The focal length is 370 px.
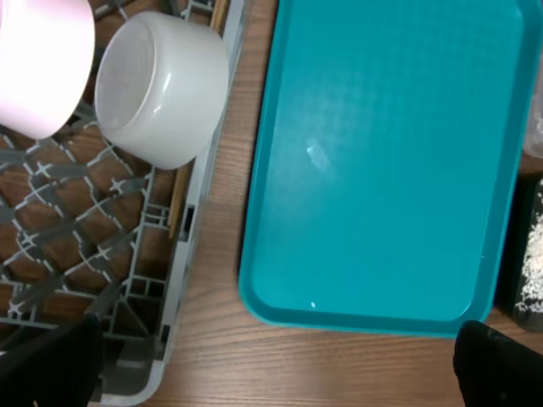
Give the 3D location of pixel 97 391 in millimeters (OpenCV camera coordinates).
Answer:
(-134, 145, 283)

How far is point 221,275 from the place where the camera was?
390mm

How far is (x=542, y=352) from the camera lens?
1.523 ft

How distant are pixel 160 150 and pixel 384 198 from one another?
0.251 metres

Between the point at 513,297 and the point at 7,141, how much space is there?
1.766 feet

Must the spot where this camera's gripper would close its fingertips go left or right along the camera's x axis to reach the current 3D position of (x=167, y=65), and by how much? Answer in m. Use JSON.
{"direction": "left", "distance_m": 0.068}

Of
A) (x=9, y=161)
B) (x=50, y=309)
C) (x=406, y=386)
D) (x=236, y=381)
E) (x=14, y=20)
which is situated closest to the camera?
(x=14, y=20)

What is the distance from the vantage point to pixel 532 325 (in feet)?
1.456

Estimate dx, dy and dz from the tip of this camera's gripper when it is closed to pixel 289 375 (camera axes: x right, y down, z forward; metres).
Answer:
(0.019, 0.161, 0.318)

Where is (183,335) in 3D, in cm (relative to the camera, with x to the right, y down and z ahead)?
(-9.3, 13.9, 39.0)

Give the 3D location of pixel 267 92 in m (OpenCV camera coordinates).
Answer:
(-0.004, -0.110, 0.365)

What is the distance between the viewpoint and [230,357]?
15.76 inches

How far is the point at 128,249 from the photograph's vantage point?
0.361 metres

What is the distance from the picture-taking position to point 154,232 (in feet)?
1.197

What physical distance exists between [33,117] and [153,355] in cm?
19.8

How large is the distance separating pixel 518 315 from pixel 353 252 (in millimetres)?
233

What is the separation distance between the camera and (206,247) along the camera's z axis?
1.264 feet

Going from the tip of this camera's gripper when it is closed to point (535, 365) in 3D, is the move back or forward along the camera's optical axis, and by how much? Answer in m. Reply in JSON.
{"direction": "back", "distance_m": 0.028}

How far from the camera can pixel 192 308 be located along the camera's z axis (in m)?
0.389

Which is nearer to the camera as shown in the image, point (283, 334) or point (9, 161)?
point (9, 161)

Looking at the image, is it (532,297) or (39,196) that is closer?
(39,196)

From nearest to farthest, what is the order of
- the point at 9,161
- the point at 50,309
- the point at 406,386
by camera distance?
1. the point at 9,161
2. the point at 50,309
3. the point at 406,386

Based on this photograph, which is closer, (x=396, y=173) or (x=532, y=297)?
(x=396, y=173)

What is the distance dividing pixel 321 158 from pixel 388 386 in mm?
283

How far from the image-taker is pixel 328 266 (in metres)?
0.405

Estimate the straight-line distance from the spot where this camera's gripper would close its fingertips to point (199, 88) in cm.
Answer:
19.6

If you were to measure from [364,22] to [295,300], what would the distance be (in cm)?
30.8
